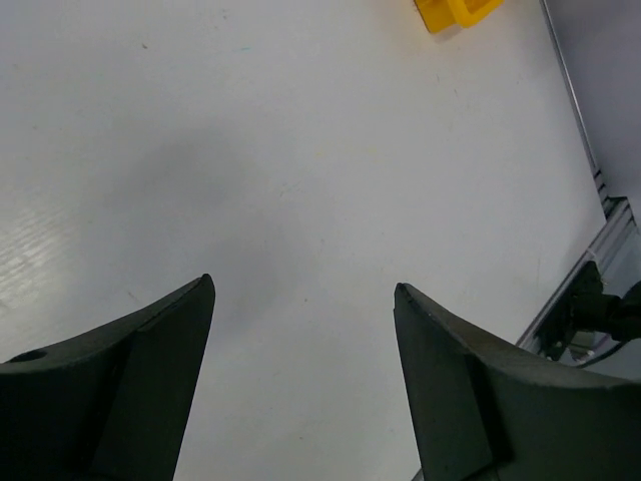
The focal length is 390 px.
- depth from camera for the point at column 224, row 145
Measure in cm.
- roughly 36.1 centimeters
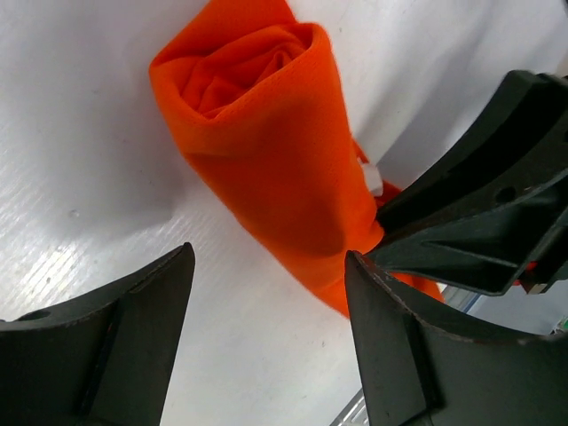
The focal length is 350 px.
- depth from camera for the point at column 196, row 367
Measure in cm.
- roughly 21.9 centimeters
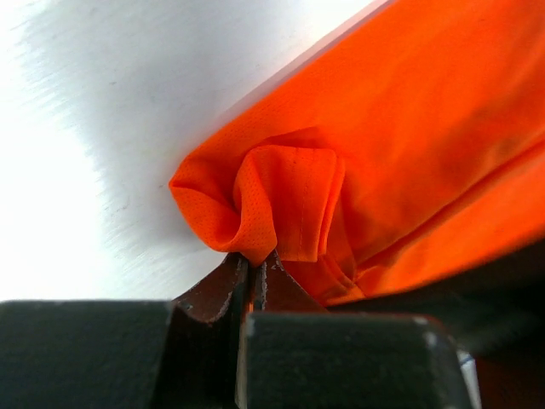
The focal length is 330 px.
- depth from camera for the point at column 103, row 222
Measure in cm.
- roughly 12.6 centimeters
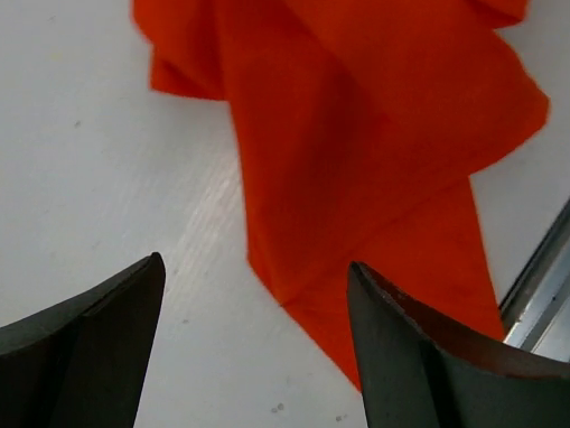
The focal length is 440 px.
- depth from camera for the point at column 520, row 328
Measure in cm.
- roughly 26.5 centimeters
